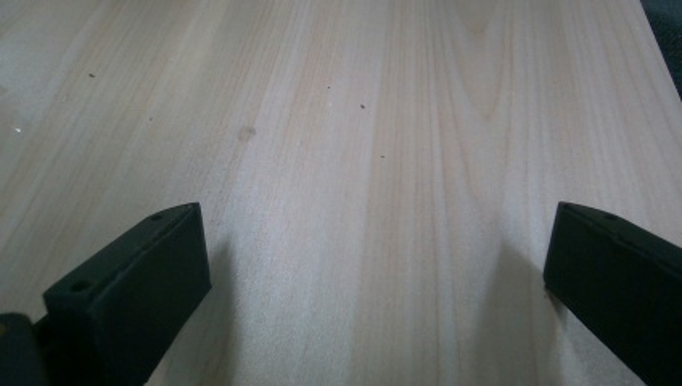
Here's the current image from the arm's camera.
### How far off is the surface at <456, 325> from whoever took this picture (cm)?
The camera is 9.2 centimetres from the surface at <456, 325>.

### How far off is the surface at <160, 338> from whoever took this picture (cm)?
The camera is 6.5 centimetres from the surface at <160, 338>.

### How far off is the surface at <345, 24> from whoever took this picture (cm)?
The camera is 14.4 centimetres from the surface at <345, 24>.

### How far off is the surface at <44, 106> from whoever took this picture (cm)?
The camera is 12.3 centimetres from the surface at <44, 106>.

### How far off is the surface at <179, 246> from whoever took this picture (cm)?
The camera is 7.2 centimetres from the surface at <179, 246>.

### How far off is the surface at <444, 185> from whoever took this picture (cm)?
The camera is 11.1 centimetres from the surface at <444, 185>.

